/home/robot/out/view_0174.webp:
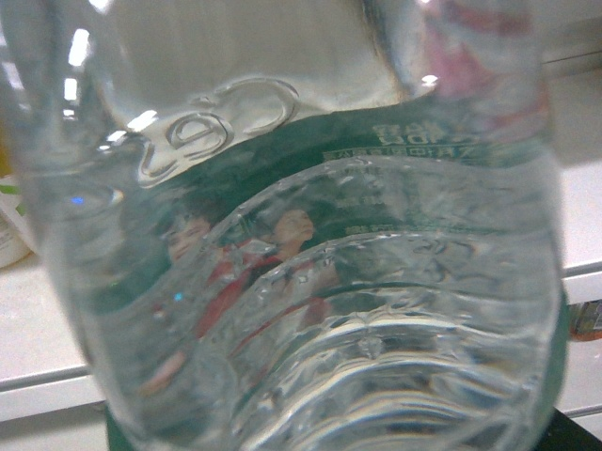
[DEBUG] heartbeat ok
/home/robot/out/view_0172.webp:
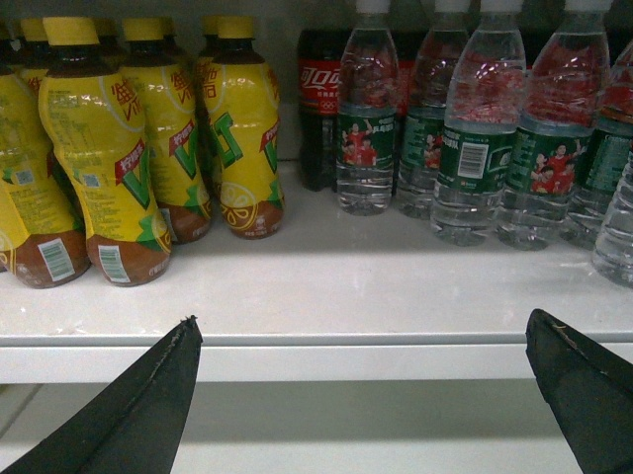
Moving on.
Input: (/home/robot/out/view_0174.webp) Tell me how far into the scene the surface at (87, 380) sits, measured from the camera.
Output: ~281 millimetres
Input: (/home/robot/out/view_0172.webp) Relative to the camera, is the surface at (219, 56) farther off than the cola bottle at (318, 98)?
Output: nope
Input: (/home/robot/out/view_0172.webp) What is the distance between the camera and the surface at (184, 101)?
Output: ~342 millimetres
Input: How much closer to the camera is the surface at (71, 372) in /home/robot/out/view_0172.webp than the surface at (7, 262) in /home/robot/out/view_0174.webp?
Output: 90 millimetres
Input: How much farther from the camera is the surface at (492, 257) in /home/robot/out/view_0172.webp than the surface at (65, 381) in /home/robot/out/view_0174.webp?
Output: 106 millimetres
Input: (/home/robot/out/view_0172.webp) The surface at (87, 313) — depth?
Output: ~314 millimetres
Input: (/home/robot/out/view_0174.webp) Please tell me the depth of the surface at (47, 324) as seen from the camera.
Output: ~325 millimetres
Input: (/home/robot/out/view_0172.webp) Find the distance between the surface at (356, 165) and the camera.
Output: ~434 millimetres
